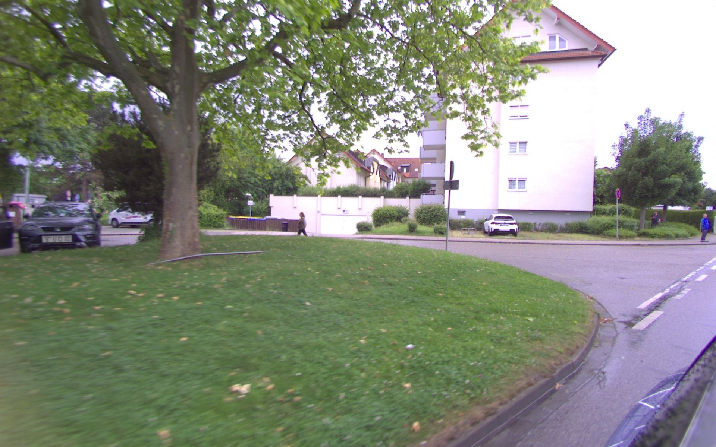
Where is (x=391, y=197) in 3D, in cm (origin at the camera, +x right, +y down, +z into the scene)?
(396, -219, 3793)

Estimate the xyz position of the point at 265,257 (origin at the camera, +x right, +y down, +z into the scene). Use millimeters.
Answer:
(-1731, 737, 7288)

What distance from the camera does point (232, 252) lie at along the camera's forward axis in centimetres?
769

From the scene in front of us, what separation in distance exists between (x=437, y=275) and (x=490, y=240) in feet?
51.8

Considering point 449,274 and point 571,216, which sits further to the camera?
point 571,216

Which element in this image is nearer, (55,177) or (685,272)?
(685,272)

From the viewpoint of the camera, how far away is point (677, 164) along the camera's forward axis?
2336 cm

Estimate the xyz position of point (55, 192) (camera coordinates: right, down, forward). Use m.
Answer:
(-37.59, -3.21, 46.63)

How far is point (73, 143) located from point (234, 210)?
19.9m

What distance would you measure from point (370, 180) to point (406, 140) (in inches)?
1986

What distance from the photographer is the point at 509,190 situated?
2944 cm

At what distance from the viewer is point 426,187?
37.8m

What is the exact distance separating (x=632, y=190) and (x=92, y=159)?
3116cm

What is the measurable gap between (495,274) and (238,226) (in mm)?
23905

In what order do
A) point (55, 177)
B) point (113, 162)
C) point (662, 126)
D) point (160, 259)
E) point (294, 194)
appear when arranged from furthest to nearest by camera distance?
point (55, 177) → point (294, 194) → point (662, 126) → point (113, 162) → point (160, 259)

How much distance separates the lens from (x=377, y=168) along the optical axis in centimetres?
6525

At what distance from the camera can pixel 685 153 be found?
23305 millimetres

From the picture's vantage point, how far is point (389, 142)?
35.0 ft

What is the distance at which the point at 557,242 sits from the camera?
20.4 metres

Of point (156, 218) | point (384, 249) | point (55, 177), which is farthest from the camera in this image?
point (55, 177)

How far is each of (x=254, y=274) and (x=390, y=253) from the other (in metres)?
3.65

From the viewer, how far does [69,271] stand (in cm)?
550

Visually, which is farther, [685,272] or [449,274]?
[685,272]
